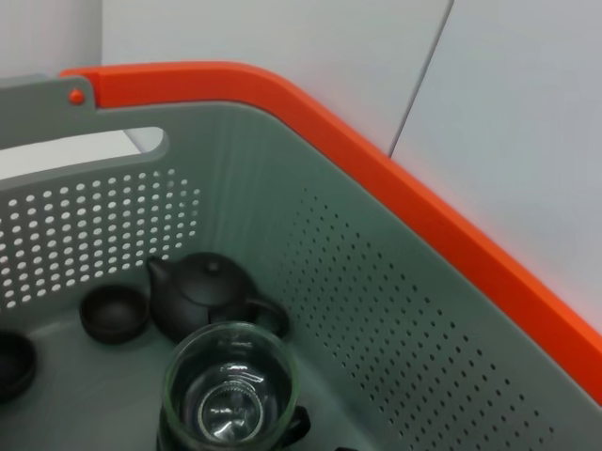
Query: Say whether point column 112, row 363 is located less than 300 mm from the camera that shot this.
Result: No
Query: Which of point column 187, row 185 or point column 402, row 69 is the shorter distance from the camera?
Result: Of point column 187, row 185 and point column 402, row 69, the one in front from the camera's view is point column 402, row 69.
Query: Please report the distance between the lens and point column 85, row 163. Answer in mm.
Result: Point column 85, row 163 lies at roughly 375 mm from the camera.
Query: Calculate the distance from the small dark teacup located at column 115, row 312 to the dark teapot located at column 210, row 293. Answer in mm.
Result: A string stretched from the small dark teacup located at column 115, row 312 to the dark teapot located at column 210, row 293 would measure 76 mm.
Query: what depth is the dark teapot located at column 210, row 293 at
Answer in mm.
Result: The dark teapot located at column 210, row 293 is at a depth of 425 mm.
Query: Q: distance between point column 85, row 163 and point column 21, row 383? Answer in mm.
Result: The real-world distance between point column 85, row 163 and point column 21, row 383 is approximately 149 mm.
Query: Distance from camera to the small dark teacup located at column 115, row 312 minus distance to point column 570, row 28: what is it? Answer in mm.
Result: Along the optical axis, the small dark teacup located at column 115, row 312 is offset behind point column 570, row 28 by 179 mm.
